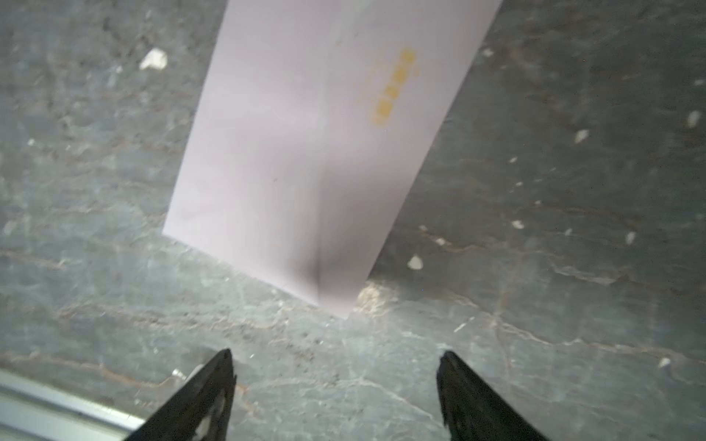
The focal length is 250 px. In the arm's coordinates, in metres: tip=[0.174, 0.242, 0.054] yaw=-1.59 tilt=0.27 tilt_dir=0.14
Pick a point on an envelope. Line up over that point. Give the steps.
Envelope: at (334, 80)
Spot straight below the gripper: (338, 300)
Offset right in the image ≈ -0.001 m
Offset up in the image ≈ 0.105 m
Image right, in the arm's axes = (cos(yaw), sin(yaw)) = (cos(-1.59), sin(-1.59)) = (-0.019, -1.000)
Image up, in the arm's axes = (-sin(yaw), cos(yaw)) = (1.000, -0.019)
Move = offset right * image right + offset up * image up = -0.001 * (-0.019, -1.000) + 0.105 * (1.000, -0.019) = (0.105, -0.001) m
Goal = tip + move = (0.174, 0.242) + (0.105, -0.001) = (0.279, 0.241) m
Length of the move = sqrt(0.105^2 + (-0.001)^2) = 0.105 m
Lined up before the move (within 0.02 m)? 0.105 >= 0.02, so no
